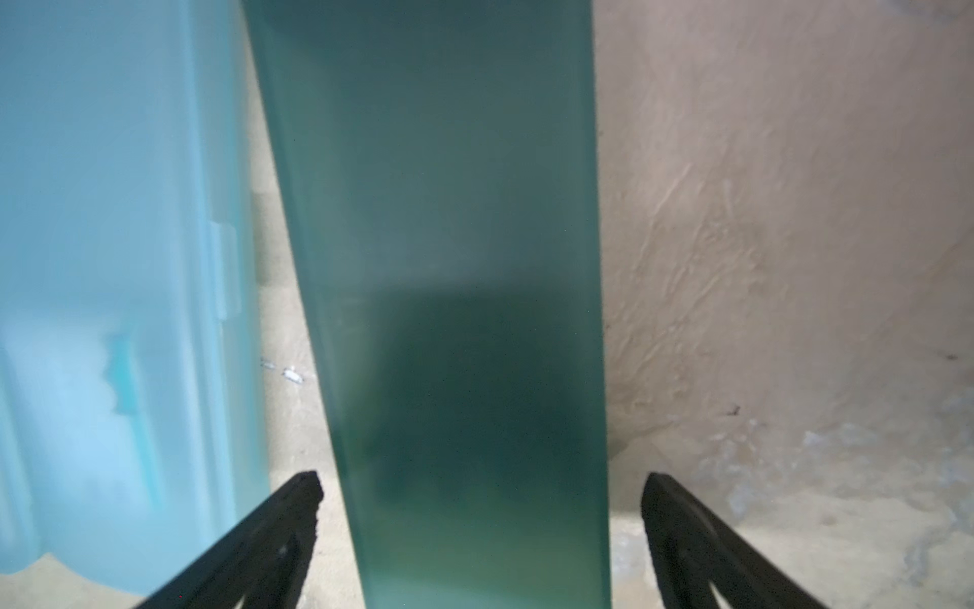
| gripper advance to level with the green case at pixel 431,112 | 3.9 centimetres |
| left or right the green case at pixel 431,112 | Left |
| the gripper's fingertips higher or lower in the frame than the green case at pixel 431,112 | Lower |
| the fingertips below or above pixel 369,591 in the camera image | Above |
